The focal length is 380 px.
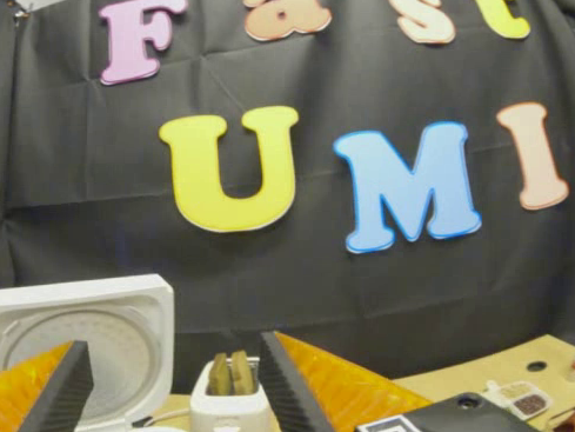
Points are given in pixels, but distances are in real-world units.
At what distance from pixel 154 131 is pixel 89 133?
0.203 m

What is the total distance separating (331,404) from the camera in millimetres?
104

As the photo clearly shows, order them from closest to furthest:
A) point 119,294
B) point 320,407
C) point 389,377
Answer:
point 320,407 < point 119,294 < point 389,377

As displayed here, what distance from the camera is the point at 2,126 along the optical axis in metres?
0.873

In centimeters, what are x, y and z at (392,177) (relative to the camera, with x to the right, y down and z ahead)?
(26.5, -10.0, 91.1)

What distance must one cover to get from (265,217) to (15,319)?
25.47 inches

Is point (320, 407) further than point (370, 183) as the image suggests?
No

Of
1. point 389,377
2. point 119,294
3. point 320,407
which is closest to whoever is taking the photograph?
point 320,407

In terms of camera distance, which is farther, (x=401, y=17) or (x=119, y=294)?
(x=401, y=17)

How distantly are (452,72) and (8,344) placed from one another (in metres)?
1.184

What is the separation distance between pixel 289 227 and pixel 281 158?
19.3cm

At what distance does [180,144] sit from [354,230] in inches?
19.89

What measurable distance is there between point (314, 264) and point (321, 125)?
38.9 centimetres

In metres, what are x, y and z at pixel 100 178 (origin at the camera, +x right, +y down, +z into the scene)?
(-0.502, -0.113, 0.919)

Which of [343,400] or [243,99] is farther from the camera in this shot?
[243,99]

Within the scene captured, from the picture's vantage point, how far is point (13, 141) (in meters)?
0.938

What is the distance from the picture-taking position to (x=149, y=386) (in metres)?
0.498

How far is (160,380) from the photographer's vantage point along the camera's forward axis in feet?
1.658

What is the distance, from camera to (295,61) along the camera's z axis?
96.1cm

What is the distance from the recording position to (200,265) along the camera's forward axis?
899 millimetres

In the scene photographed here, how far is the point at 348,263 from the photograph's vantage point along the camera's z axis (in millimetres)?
907

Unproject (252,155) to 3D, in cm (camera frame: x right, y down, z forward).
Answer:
(-8.7, -17.1, 93.5)

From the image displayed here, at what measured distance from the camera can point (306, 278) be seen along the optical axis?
90.2 centimetres
